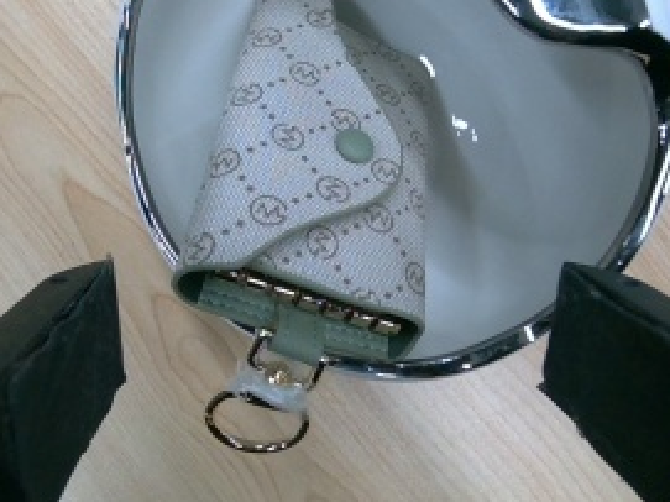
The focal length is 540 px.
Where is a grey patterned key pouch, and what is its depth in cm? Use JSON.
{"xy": [302, 253], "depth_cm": 12.7}
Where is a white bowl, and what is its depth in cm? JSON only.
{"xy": [542, 35], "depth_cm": 9.9}
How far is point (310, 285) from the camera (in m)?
0.126
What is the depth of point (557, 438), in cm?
21.1
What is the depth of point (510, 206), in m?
0.153
